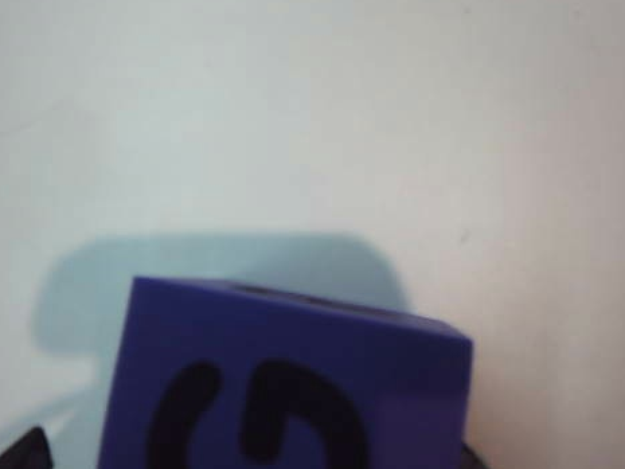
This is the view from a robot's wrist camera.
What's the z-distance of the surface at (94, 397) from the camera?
5.5 inches
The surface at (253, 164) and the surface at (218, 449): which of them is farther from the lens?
The surface at (253, 164)
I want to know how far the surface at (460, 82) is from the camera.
5.4 inches
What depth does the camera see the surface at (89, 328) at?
5.6 inches
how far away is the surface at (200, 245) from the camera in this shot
5.6 inches
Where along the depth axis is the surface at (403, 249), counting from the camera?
5.4 inches
